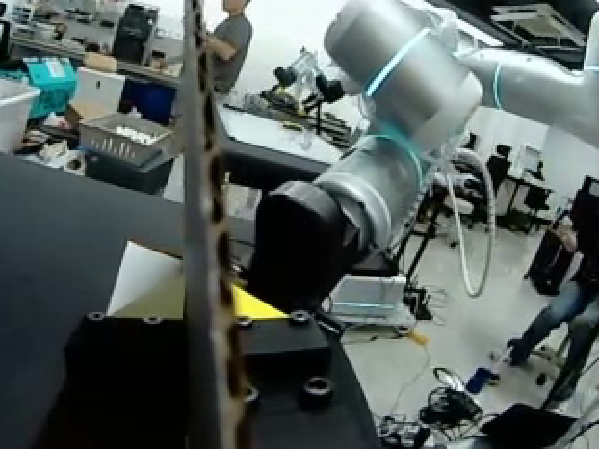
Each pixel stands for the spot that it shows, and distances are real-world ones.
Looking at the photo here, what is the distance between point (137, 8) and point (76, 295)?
438.3 cm

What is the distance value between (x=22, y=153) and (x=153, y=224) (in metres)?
1.00

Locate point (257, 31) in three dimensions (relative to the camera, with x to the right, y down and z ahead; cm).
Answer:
(-45.9, -233.9, 455.6)

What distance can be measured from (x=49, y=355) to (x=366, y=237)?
0.963 feet

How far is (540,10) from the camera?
142.41 inches

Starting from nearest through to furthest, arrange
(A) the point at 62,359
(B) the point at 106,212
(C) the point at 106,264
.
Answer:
(A) the point at 62,359 < (C) the point at 106,264 < (B) the point at 106,212

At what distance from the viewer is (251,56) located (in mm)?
4635

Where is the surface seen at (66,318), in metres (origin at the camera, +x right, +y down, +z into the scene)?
(-0.202, 0.096, 0.320)

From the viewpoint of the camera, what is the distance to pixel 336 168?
0.41 m

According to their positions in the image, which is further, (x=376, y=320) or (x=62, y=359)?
(x=376, y=320)

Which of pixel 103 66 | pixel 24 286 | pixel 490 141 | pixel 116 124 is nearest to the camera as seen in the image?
pixel 24 286

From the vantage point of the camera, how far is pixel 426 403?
1568 millimetres

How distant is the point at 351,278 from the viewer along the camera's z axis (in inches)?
71.17

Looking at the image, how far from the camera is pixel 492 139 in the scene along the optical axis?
5.84 m

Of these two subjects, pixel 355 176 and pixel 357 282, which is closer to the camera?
pixel 355 176

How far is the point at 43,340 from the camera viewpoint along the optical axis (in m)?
0.28

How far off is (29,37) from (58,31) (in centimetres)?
36.9

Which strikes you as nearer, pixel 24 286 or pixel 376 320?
pixel 24 286

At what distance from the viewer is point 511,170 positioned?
5904 mm

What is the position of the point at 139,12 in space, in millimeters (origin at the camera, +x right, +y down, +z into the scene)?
(-1685, -2283, 3717)

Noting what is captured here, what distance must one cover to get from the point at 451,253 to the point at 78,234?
3.99m

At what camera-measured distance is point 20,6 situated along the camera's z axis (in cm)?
336.6

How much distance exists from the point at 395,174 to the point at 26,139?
1.42m
